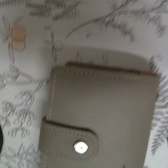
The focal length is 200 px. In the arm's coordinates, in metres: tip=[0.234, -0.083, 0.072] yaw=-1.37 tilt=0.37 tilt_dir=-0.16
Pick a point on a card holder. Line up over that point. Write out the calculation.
Card holder: pixel (102, 111)
Going straight down, the gripper lands at: (76, 101)
Gap right in the image ≈ 0.017 m
Gap up in the image ≈ -0.008 m
Image right, in the arm's axes = (cos(yaw), sin(yaw)) = (cos(-1.37), sin(-1.37)) = (0.199, -0.980)
Image up, in the arm's axes = (-sin(yaw), cos(yaw)) = (0.980, 0.199)
Move = gap right · image right + gap up · image up = 0.017 · (0.199, -0.980) + (-0.008) · (0.980, 0.199) = (-0.004, -0.018) m
Target = tip + move = (0.234, -0.083) + (-0.004, -0.018) = (0.230, -0.101) m
Length of the move = √((-0.004)² + (-0.018)²) = 0.018 m
Lined up already (within 0.02 m)? 0.018 < 0.02, so yes
